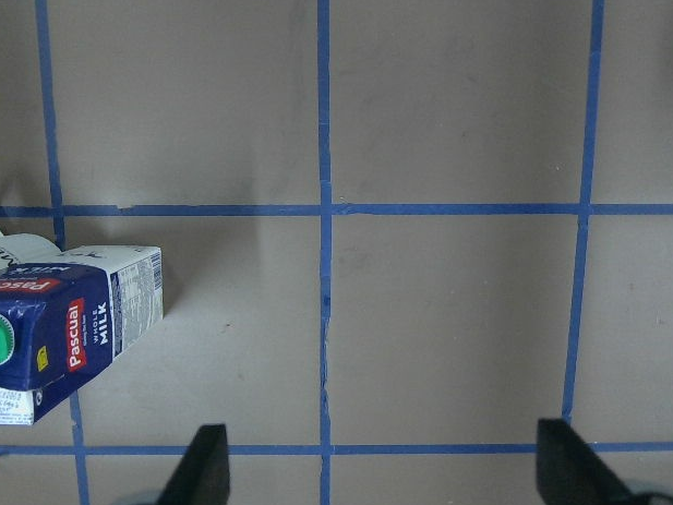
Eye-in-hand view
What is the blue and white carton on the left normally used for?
It is normally used for storing and pouring milk.
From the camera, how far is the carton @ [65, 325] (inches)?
12.4
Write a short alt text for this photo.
Pascual milk carton on a blue-taped grid
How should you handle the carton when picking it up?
Grip it gently but firmly by its sides so that you don't crush it or spill anything inside.
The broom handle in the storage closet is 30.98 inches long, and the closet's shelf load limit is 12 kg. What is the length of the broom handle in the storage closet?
30.98 inches
